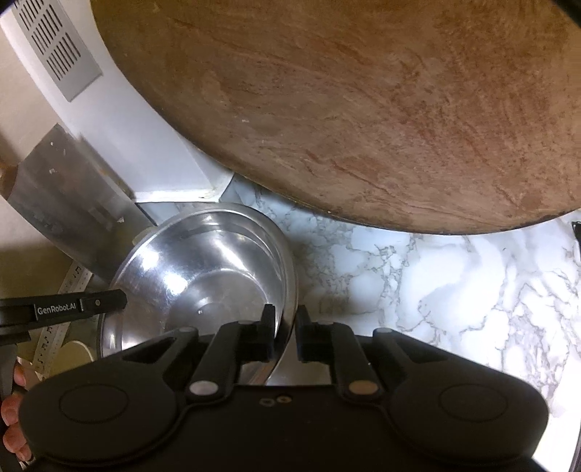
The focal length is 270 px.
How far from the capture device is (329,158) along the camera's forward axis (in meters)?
0.164

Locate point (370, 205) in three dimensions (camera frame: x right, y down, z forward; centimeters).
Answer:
(6.4, -3.1, 19.5)

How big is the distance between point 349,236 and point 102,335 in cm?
22.1

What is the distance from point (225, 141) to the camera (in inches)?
6.68

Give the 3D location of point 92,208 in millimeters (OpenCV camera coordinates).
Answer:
(-202, -39, 228)

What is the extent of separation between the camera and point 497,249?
17.5 centimetres

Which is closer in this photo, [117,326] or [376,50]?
[376,50]

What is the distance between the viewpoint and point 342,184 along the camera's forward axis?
183mm

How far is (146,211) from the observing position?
0.287 metres

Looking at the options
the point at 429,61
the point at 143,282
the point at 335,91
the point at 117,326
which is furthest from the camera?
the point at 143,282

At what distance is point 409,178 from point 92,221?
0.294 metres

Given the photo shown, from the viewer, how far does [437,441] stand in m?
0.035

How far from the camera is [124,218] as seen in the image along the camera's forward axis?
0.265 metres

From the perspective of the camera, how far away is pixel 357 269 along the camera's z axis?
0.211 metres

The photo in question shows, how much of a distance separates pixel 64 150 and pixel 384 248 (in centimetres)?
31.5

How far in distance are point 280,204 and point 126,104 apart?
0.179 meters

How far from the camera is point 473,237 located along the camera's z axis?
189 mm

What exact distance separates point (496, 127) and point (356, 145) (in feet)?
0.283

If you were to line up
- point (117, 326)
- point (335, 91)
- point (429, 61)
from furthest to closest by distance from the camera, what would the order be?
point (117, 326) → point (335, 91) → point (429, 61)

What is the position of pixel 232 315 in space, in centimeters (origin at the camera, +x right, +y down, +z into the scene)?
(-3.9, 5.1, 19.2)

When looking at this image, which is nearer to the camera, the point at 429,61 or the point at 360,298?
the point at 429,61

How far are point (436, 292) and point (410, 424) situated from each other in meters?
0.164

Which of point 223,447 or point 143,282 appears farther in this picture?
point 143,282
